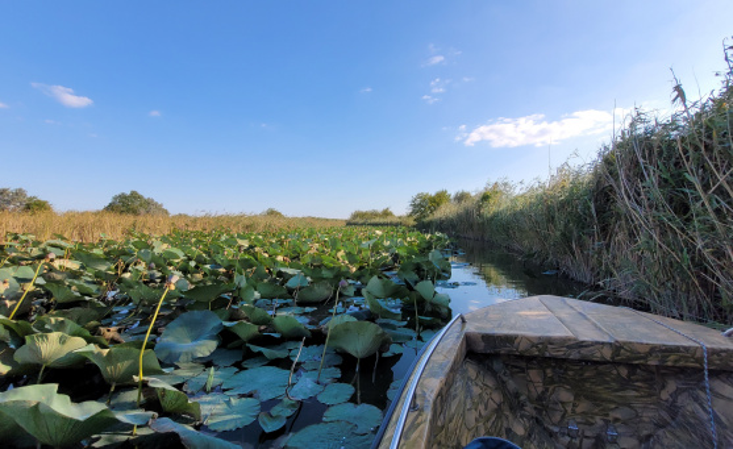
Judge whether the green lotus leaf @ (x=121, y=362) lies more than 4 m away from the camera. Return a boolean. Answer: False
How far is the lotus stem @ (x=148, y=336) from me, looking through this camera? Answer: 1.94 m
Estimate the camera's range to pixel (x=711, y=379). Answer: 2.03 m
